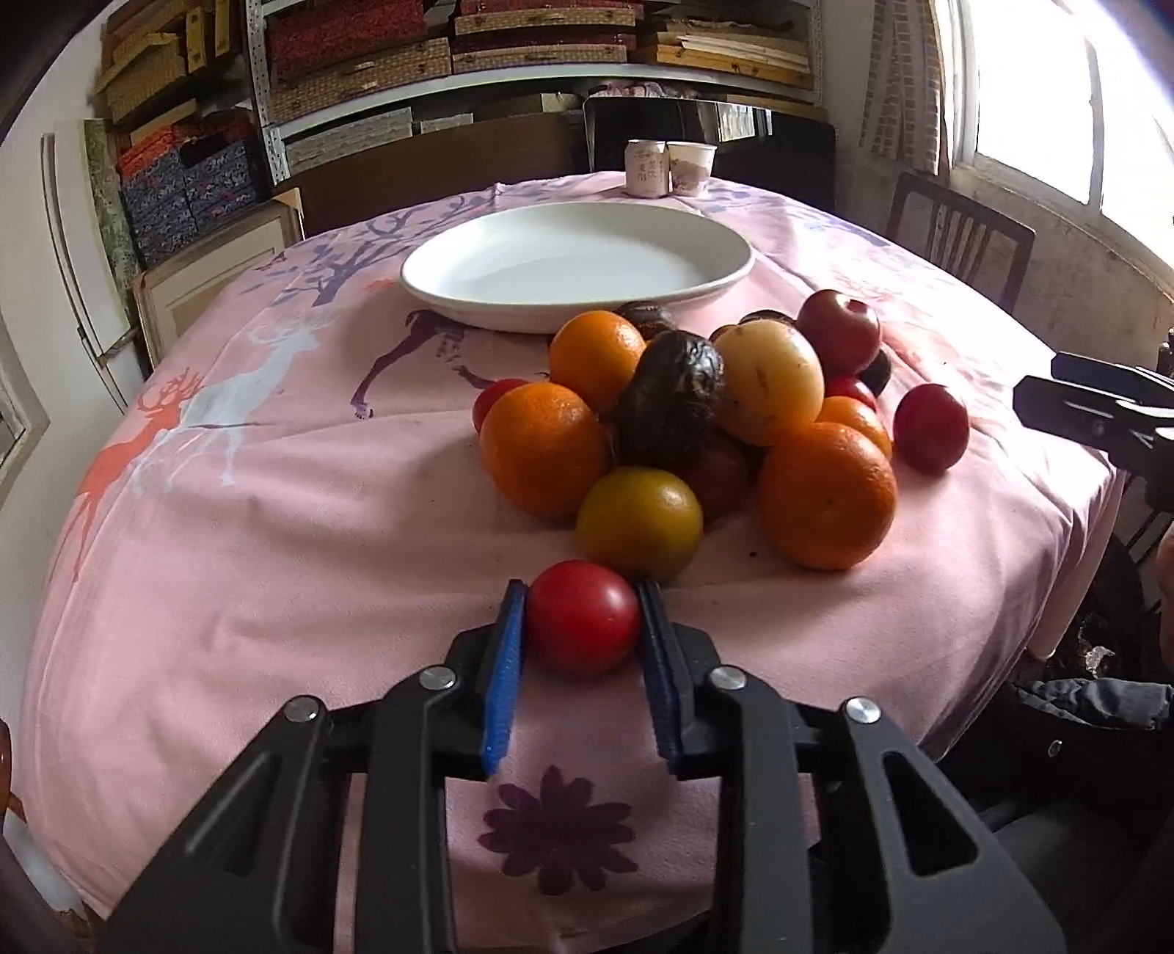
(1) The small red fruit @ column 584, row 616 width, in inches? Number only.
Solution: 1.1
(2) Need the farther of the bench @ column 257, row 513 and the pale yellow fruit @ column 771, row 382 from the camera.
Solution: bench
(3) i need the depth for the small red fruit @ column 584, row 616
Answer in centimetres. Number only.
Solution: 10.2
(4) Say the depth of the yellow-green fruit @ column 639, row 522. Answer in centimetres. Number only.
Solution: 11.8
